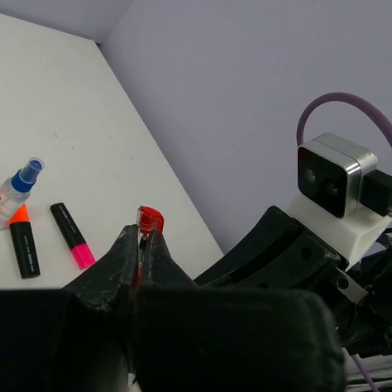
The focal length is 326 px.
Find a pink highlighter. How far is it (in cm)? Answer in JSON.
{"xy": [71, 235], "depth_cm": 46.7}
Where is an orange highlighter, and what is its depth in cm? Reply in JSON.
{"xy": [23, 246], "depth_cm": 40.7}
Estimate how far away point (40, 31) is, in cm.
70.2
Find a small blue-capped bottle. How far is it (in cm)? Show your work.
Position in the image: (8, 197)
Endpoints: (0, 186), (24, 202)
Size in pixels = sqrt((24 - 0)**2 + (202 - 186)**2) = 29 px
True size ~ 3.2 cm
Distance = focal length * true size / size in pixels = 326 * 3.2 / 29 = 36.0 cm
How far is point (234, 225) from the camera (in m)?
0.767
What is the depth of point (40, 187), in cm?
48.9
